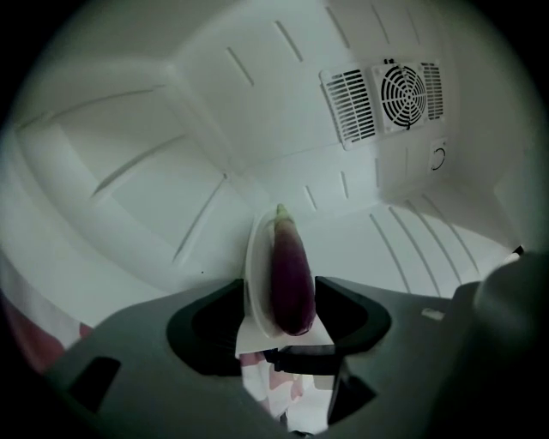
which of pixel column 196, row 150 and the fridge at column 171, row 197 does the camera see from farther away
Pixel column 196, row 150
What's the distance between pixel column 278, row 144 and the fridge at column 171, row 197 (inches)?
Around 6 in
Would you say pixel column 186, row 259 or pixel column 181, row 121 is farther from the camera?
Pixel column 181, row 121
depth from camera for pixel column 278, row 144
[inches]
Around 7 in
Compute the depth of pixel column 238, row 99 in camera coordinates. [inches]
Around 5 in
Along the viewing direction, how far away is pixel column 322, row 263 (inches)?
Around 8 in
Calculate the distance from pixel column 238, row 99 to pixel column 286, row 153. [inches]
Around 4 in
